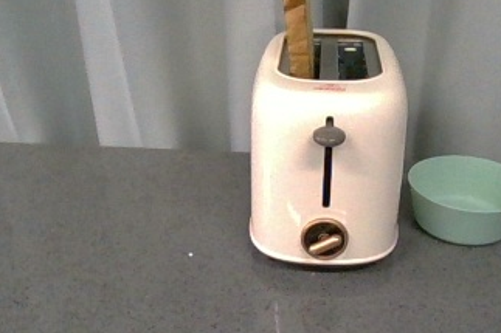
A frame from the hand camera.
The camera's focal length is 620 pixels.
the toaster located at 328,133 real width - 12.2 centimeters.
